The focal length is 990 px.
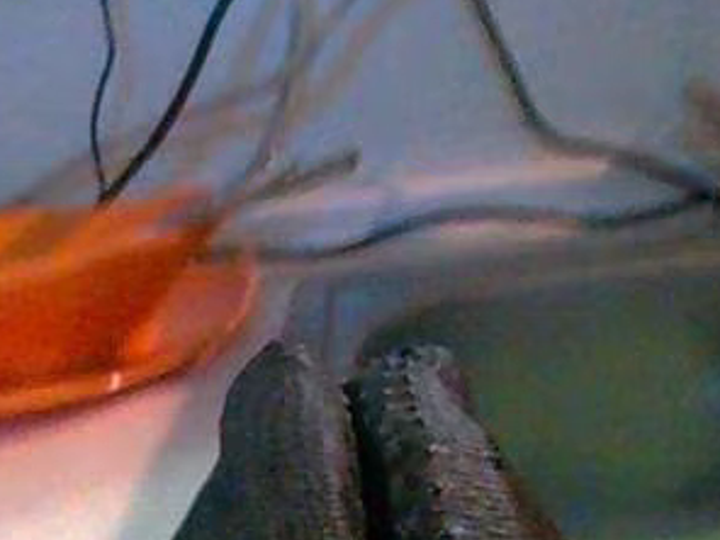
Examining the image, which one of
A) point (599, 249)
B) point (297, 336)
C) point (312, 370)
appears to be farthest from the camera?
point (599, 249)

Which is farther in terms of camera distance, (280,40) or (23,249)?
(280,40)

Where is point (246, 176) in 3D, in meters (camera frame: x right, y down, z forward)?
(-0.072, -0.058, 0.611)

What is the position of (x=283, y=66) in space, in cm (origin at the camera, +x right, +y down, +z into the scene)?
(-4.7, -12.1, 58.9)

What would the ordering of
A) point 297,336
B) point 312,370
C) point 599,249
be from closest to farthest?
1. point 312,370
2. point 297,336
3. point 599,249

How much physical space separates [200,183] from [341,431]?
21.48 inches

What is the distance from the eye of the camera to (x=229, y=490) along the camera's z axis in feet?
0.233

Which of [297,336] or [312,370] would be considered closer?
[312,370]

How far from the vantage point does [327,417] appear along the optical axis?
7.9 cm

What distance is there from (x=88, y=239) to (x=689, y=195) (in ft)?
1.139

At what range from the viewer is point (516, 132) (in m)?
0.606

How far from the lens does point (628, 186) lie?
59.4 cm

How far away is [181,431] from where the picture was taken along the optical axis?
14.21 inches

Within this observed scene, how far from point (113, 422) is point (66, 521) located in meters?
0.080

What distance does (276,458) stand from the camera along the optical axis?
7.2 cm

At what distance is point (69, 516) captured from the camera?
11.82 inches

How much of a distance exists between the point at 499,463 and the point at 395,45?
535 mm

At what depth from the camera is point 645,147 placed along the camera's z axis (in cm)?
60.5

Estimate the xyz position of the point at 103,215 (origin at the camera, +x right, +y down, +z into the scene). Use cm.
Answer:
(-14.1, -3.0, 52.9)

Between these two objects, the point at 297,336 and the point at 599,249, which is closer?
the point at 297,336

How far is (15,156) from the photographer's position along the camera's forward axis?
0.599 m

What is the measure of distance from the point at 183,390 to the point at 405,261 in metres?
0.194

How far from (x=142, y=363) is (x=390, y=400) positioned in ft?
1.138
